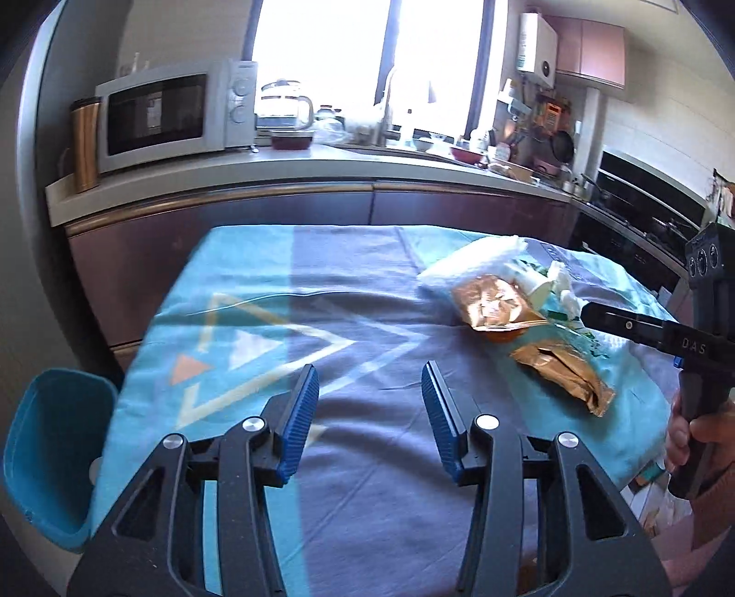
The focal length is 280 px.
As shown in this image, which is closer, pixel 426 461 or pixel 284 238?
pixel 426 461

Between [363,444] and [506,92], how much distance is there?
1.968 meters

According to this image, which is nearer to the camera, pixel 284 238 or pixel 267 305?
pixel 267 305

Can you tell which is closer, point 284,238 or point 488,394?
point 488,394

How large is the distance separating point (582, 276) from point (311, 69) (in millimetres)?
1277

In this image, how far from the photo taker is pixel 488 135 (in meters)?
1.436

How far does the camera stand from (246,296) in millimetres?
248

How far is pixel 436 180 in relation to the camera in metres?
0.733

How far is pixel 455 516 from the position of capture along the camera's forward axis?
0.389 ft

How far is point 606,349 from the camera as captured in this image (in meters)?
0.251

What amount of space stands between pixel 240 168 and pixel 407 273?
389 millimetres

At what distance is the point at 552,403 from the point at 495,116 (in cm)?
183.7

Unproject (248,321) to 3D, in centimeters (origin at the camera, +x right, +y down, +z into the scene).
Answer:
(-10.4, 2.1, 22.8)

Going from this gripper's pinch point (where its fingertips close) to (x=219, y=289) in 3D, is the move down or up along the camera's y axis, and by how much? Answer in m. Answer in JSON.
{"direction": "up", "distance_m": 0.043}

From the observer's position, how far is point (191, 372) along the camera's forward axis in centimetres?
17.3

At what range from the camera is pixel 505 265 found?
12.02 inches

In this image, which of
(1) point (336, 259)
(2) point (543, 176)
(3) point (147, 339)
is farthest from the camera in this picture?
(2) point (543, 176)

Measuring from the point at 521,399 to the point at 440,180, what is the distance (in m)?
0.691

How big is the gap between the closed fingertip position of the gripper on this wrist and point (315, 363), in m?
0.084

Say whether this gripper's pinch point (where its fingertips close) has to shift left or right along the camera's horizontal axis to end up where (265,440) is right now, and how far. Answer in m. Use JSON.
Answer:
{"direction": "left", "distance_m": 0.030}

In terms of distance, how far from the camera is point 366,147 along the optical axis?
1.032 metres

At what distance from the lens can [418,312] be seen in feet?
0.900

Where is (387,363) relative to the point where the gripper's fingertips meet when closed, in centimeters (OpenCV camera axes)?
(1.5, 1.6, 8.5)

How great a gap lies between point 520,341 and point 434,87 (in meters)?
1.048

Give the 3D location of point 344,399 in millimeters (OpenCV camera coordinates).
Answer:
(-17, 68, 179)

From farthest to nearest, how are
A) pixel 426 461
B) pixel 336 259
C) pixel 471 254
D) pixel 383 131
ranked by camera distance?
1. pixel 383 131
2. pixel 336 259
3. pixel 471 254
4. pixel 426 461

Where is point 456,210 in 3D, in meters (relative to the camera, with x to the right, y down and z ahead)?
(0.277, -0.276, 0.838)
